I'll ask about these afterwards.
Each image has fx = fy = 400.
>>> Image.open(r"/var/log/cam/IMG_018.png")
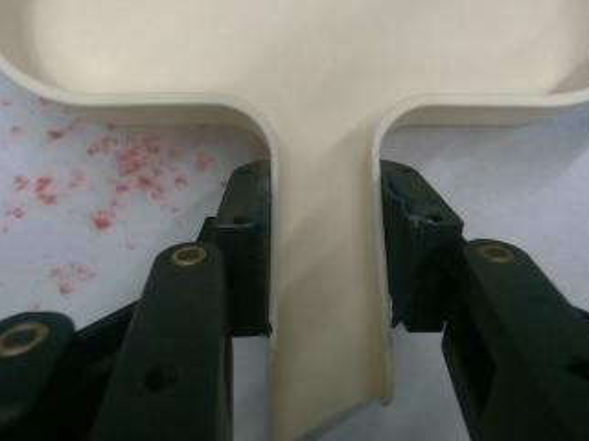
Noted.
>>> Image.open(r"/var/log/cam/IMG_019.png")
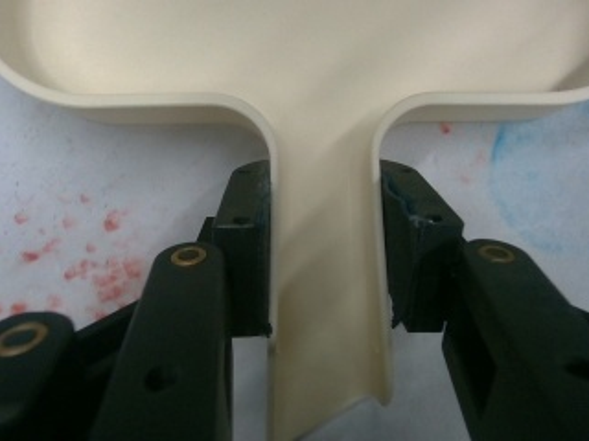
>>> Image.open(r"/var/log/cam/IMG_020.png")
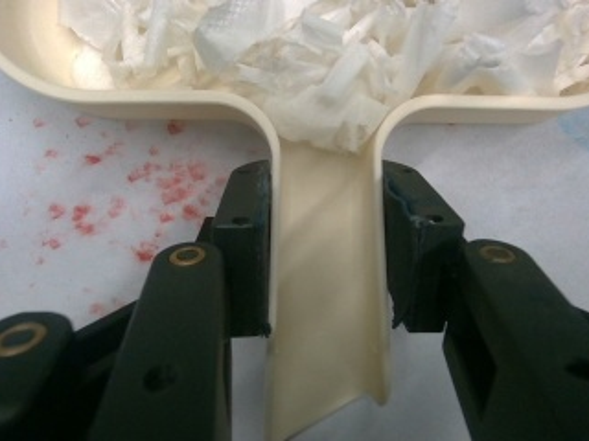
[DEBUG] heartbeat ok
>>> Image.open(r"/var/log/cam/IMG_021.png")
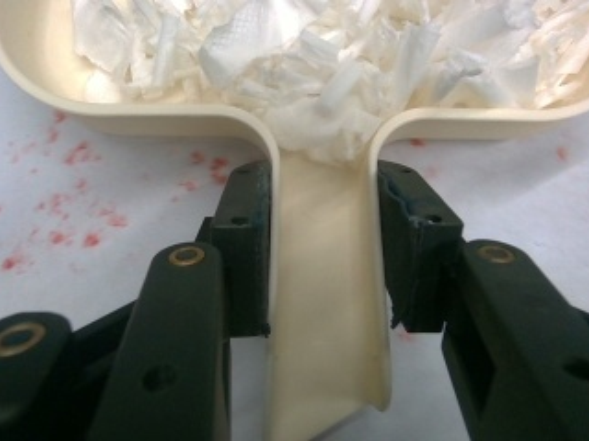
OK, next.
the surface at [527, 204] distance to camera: 12 centimeters.
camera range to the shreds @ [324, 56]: 9 centimeters.
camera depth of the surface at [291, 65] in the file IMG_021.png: 9 centimeters.
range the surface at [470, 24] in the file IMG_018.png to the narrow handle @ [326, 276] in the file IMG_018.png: 8 centimeters.
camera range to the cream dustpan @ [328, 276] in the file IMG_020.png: 10 centimeters.
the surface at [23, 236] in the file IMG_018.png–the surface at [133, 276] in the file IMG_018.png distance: 4 centimeters.
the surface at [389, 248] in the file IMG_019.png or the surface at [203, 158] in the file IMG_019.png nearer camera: The surface at [389, 248] in the file IMG_019.png.
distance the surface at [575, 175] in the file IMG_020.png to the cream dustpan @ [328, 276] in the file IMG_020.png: 8 centimeters.
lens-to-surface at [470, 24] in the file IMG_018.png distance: 11 centimeters.
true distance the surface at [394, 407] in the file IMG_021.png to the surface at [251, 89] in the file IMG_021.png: 9 centimeters.
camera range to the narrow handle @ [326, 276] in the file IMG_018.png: 10 centimeters.
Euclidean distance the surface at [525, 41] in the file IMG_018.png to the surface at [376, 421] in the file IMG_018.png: 11 centimeters.
